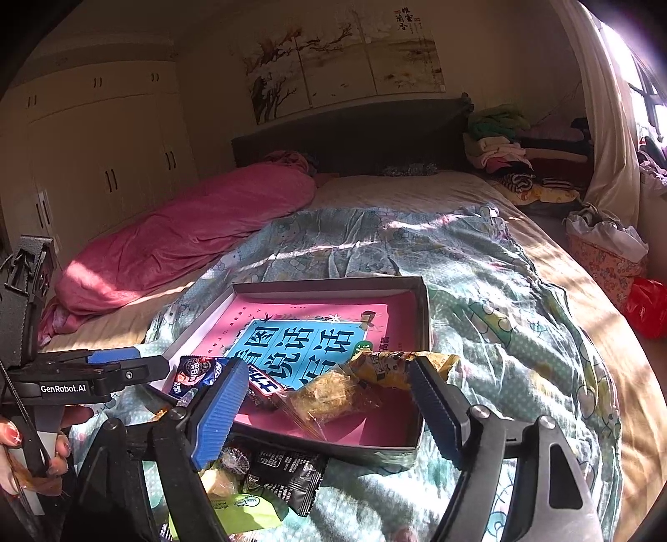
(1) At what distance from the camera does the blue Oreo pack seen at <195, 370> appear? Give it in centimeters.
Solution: 25.0 cm
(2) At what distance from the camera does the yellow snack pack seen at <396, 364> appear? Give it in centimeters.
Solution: 18.0 cm
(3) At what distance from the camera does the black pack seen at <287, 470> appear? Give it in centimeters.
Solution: 14.9 cm
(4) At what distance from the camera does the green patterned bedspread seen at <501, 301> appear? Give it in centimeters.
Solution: 28.8 cm
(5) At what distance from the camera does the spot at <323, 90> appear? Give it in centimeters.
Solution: 175.8 cm
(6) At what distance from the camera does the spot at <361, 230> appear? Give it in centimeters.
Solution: 58.3 cm
